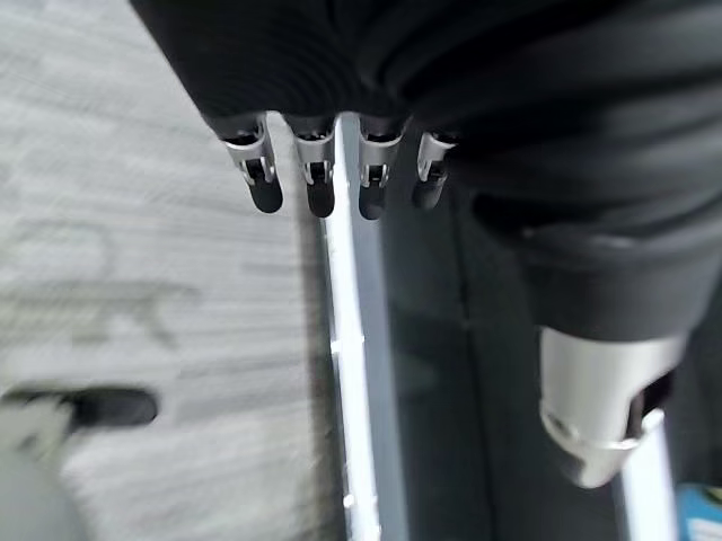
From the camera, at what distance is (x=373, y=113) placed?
0.082 meters

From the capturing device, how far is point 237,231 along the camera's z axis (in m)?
0.634

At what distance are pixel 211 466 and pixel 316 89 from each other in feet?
2.089

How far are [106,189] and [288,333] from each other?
0.363 metres

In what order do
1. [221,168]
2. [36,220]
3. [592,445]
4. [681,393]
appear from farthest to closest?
1. [221,168]
2. [36,220]
3. [681,393]
4. [592,445]

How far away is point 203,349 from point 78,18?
564mm

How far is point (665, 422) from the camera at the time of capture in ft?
1.054

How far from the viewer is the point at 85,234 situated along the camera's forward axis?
1.700 feet

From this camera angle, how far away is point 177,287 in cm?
57.2

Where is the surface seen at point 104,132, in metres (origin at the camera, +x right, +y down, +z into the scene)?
(-0.411, -0.245, 0.547)

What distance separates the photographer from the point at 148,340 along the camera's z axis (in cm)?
54.1

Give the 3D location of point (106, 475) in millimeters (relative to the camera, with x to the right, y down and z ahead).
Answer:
(-367, 261, 492)

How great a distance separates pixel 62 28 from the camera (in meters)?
0.536

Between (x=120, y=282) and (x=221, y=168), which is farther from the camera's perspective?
(x=221, y=168)

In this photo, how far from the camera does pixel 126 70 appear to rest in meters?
0.576

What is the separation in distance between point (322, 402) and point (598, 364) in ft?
2.229

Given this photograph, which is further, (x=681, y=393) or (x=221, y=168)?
(x=221, y=168)

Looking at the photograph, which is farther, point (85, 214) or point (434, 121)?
point (85, 214)

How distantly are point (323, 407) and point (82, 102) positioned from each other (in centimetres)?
64.0

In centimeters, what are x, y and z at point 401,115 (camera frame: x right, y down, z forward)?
(0.8, -4.1, 8.3)

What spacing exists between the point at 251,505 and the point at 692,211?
70.3cm

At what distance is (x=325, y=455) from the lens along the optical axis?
0.671m

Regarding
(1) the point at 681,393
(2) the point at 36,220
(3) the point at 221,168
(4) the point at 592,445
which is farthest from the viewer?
(3) the point at 221,168
